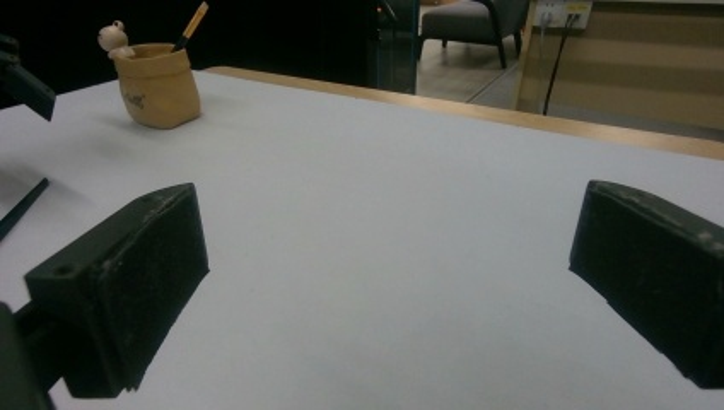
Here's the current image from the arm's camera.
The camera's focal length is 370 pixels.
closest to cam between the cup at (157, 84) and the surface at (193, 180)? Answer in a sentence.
Between the cup at (157, 84) and the surface at (193, 180), the lens is nearest to the surface at (193, 180).
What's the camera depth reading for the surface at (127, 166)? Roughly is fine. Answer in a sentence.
The camera's distance to the surface at (127, 166) comes out to 34 centimetres.
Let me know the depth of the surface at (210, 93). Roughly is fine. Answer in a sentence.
The camera is separated from the surface at (210, 93) by 53 centimetres.
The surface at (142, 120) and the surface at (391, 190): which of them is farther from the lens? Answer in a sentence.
For the surface at (142, 120) versus the surface at (391, 190), the deeper object is the surface at (142, 120).
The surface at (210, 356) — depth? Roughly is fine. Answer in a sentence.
The distance from the camera to the surface at (210, 356) is 18 centimetres.
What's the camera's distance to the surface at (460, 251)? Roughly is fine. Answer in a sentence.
In this image, the depth of the surface at (460, 251) is roughly 23 centimetres.
